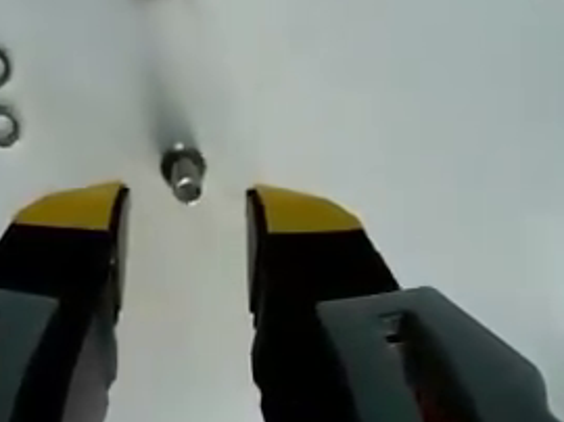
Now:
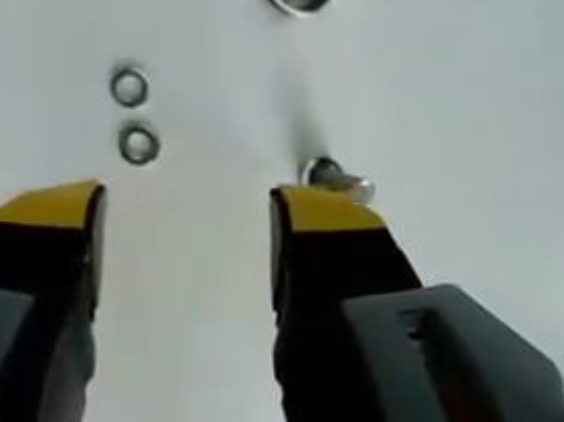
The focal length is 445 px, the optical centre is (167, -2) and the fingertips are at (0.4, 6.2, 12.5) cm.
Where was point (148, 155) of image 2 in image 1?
[12, 137]
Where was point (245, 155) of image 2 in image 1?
[107, 136]
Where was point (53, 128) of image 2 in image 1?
out of view
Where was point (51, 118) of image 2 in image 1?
out of view
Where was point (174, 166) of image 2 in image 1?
[36, 147]
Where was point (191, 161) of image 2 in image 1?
[53, 143]
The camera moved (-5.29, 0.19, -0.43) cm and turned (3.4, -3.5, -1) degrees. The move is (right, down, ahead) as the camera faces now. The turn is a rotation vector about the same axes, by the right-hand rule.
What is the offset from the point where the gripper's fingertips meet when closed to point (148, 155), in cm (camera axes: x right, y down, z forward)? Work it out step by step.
Same point in image 1: (12, 137)
Lens distortion: too large to triangulate
Estimated depth ~ 19.5 cm
Right of the camera ~ -0.9 cm
Down from the camera ~ 7.2 cm
Offset = (right, down, depth) - fingertips = (-0.9, 7.2, 19.5) - (0.4, 6.2, 12.5) = (-1.3, 1.0, 7.0) cm
Between the fingers? no
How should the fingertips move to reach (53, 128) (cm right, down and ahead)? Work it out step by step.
Same point in image 1: out of view, so can't triangulate
Estimated depth ~ 20.2 cm
Right of the camera ~ -5.5 cm
Down from the camera ~ 6.2 cm
Offset = (right, down, depth) - fingertips = (-5.5, 6.2, 20.2) - (0.4, 6.2, 12.5) = (-5.9, 0.0, 7.7) cm
Between the fingers? no
